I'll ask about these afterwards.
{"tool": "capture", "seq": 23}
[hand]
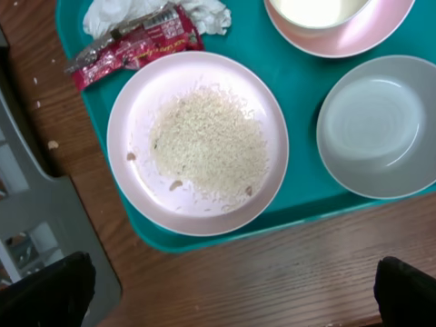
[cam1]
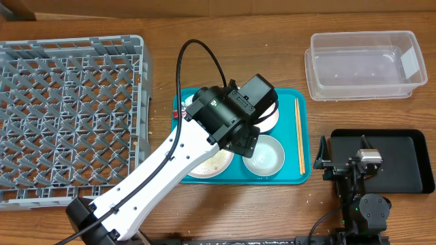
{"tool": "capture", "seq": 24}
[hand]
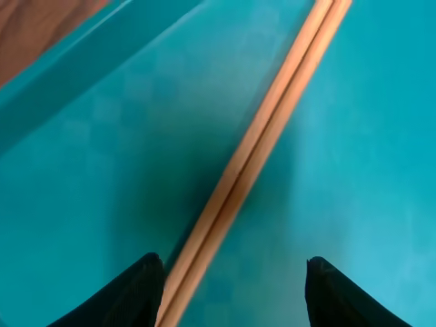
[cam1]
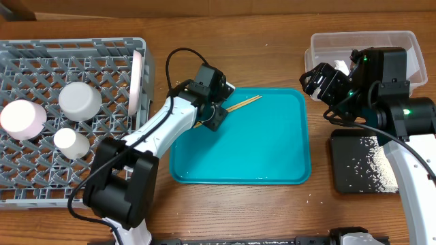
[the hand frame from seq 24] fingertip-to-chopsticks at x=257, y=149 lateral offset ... Right: 1.0 cm
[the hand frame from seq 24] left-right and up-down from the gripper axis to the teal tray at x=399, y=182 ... Right: 7.6 cm and up: 0.5 cm
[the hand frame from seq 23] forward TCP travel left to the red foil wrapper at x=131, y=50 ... 22.7 cm
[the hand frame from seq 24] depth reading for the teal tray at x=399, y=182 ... 13.5 cm
